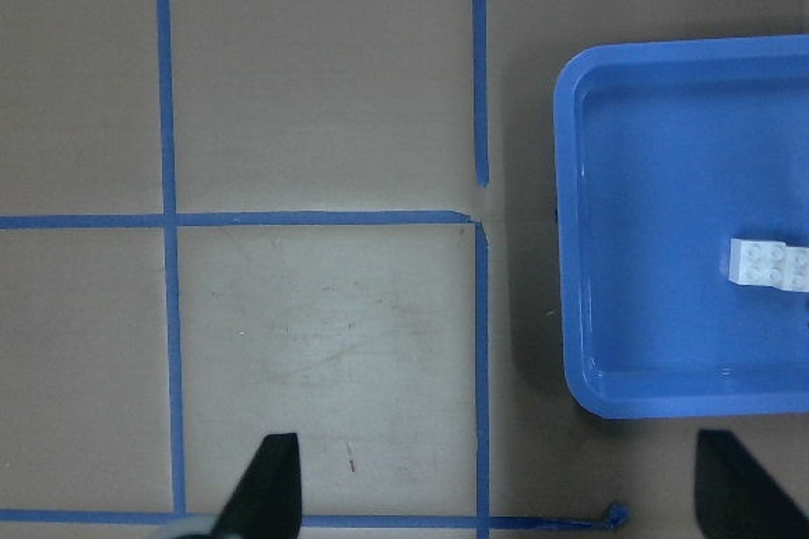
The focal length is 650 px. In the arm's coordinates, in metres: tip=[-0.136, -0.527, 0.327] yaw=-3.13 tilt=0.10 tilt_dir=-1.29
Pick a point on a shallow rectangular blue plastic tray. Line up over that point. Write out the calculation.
Shallow rectangular blue plastic tray: pixel (693, 144)
Where the gripper would land: (483, 275)
Error right in the image: about 0.158 m
Error up in the image: about 0.096 m
Image right, in the arm's axes = (cos(yaw), sin(yaw)) = (cos(-3.13), sin(-3.13)) = (-1.000, -0.012)
Image up, in the arm's axes = (-sin(yaw), cos(yaw)) = (0.012, -1.000)
Move = error right * image right + error up * image up = 0.158 * (-1.000, -0.012) + 0.096 * (0.012, -1.000) = (-0.157, -0.098) m
New position = tip + move = (-0.136, -0.527) + (-0.157, -0.098) = (-0.293, -0.625) m
Distance to move = sqrt((-0.157)^2 + (-0.098)^2) = 0.185 m
Lined up before the move (within 0.02 m)? 0.185 >= 0.02, so no
